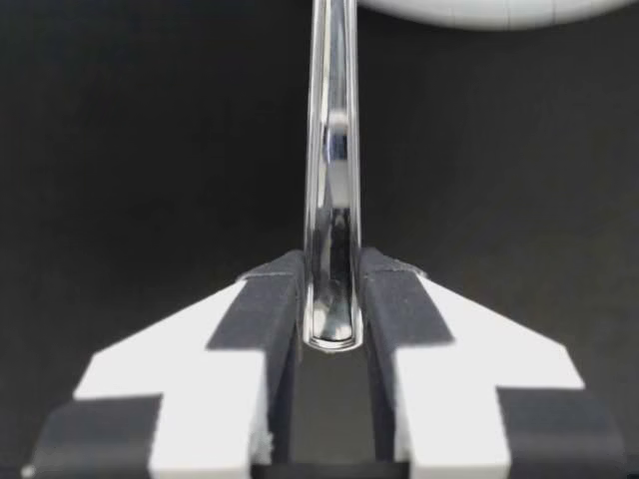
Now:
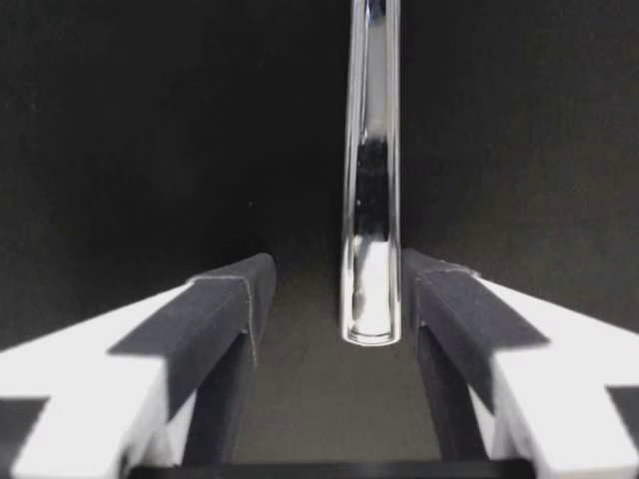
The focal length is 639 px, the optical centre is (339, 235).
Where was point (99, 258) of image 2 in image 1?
[101, 299]
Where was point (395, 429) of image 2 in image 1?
[358, 428]
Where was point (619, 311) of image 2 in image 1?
[531, 309]
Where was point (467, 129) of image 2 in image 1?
[382, 172]
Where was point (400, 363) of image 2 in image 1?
[355, 369]
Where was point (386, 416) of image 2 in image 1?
[349, 416]
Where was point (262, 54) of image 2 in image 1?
[216, 129]
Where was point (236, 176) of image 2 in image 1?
[205, 224]
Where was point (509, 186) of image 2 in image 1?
[423, 213]
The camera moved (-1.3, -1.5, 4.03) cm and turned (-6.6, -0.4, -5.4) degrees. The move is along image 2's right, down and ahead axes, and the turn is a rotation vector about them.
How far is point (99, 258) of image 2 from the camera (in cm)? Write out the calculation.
Same point in image 1: (101, 299)
Lens distortion: small
Corrected for the turn = (101, 299) rotated by (6.6, 0.4, 5.4) degrees = (105, 203)
Parallax in y = 203 - 258 = -55 px
Pixels from centre = 203 - 235 = -32 px
Depth = (focal length * move down - pixels from centre * move ahead) / parallax = (639 * (-1.5) - (-32) * 4.03) / (-55) = (-958.5 - (-128.96)) / (-55) = -829.54 / (-55) = 15.1 cm
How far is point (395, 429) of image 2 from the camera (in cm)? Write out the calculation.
Same point in image 1: (358, 428)
Lens distortion: small
Corrected for the turn = (358, 428) rotated by (6.6, 0.4, 5.4) degrees = (348, 351)
Parallax in y = 351 - 429 = -78 px
Pixels from centre = 351 - 235 = 116 px
Depth = (focal length * move down - pixels from centre * move ahead) / parallax = (639 * (-1.5) - 116 * 4.03) / (-78) = (-958.5 - 467.48) / (-78) = -1425.98 / (-78) = 18.3 cm
